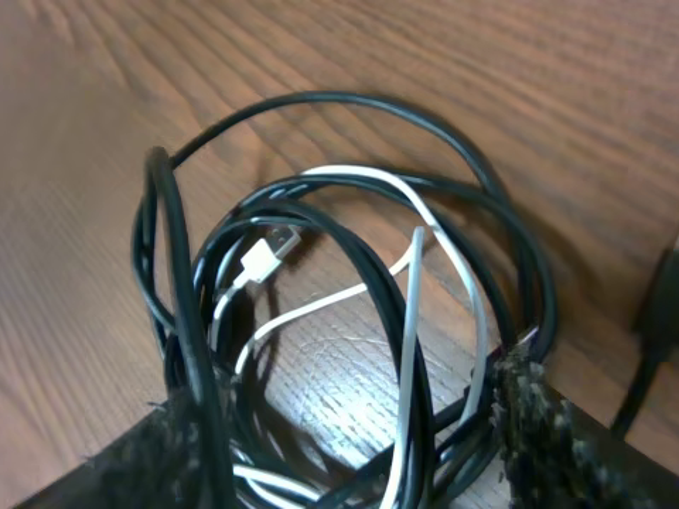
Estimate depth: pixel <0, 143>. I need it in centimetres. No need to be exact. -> 33 cm
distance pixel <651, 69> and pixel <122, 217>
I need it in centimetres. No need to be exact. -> 25 cm
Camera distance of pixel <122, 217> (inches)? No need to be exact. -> 10 in
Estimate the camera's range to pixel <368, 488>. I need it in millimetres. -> 132 mm
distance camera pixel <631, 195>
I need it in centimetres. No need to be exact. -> 15 cm
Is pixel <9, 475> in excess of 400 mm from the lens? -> no
